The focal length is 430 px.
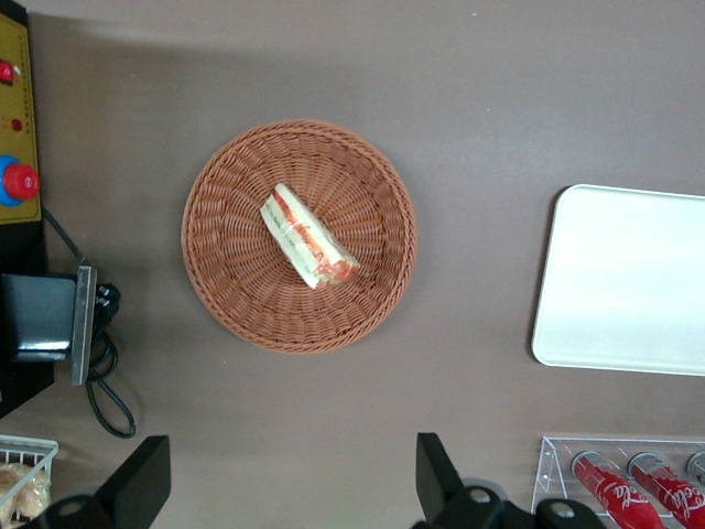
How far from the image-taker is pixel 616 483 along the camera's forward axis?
60.1cm

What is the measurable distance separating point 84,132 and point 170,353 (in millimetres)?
316

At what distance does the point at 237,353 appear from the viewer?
61.5cm

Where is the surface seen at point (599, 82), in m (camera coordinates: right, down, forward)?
(0.327, -0.252, 0.568)

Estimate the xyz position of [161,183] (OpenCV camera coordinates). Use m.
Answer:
(-0.259, -0.115, 0.568)

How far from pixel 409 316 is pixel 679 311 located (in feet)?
1.326

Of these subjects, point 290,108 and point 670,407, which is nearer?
point 290,108

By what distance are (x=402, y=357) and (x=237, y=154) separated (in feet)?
1.179

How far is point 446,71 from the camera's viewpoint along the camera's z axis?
0.558m

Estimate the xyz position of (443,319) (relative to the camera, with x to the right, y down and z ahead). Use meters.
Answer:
(0.127, 0.071, 0.619)

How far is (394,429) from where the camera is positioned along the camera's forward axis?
647 millimetres

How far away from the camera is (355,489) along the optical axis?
66.2cm

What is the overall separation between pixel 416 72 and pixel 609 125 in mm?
274

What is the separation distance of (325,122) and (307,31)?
0.134 meters

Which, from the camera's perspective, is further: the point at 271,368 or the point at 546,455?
the point at 546,455

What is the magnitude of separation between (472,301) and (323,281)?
9.55 inches

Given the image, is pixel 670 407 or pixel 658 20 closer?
pixel 658 20

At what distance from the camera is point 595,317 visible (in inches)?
24.65

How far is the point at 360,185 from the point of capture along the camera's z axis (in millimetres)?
563

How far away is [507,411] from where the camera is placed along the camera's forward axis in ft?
2.130

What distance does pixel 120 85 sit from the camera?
544mm
